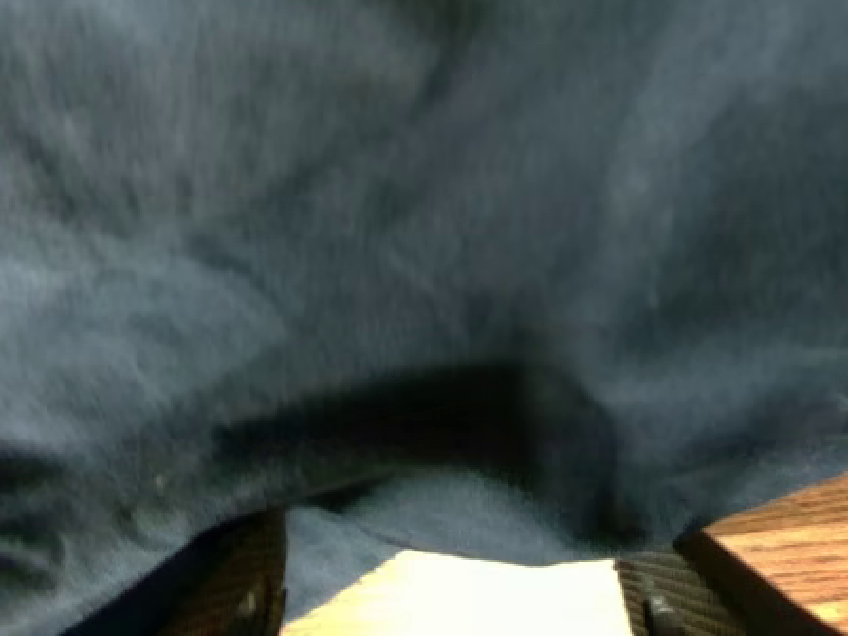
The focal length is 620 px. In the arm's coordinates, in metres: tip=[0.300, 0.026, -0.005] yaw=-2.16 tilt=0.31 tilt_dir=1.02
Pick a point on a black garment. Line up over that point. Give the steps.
Black garment: pixel (496, 249)
Spot straight below the gripper: (465, 518)
Gap right in the picture ~ 0.003 m
Gap up in the picture ~ 0.044 m
Picture right, in the arm's axes = (cos(yaw), sin(yaw)) = (cos(-2.16), sin(-2.16)) = (-0.556, -0.831)
Picture up, in the arm's axes = (-sin(yaw), cos(yaw)) = (0.831, -0.556)
Move = gap right * picture right + gap up * picture up = 0.003 * (-0.556, -0.831) + 0.044 * (0.831, -0.556) = (0.035, -0.027) m
Target = tip + move = (0.300, 0.026) + (0.035, -0.027) = (0.335, -0.001) m
Length of the move = sqrt(0.035**2 + (-0.027)**2) = 0.044 m
Lined up before moving (within 0.02 m)? 0.044 >= 0.02, so no
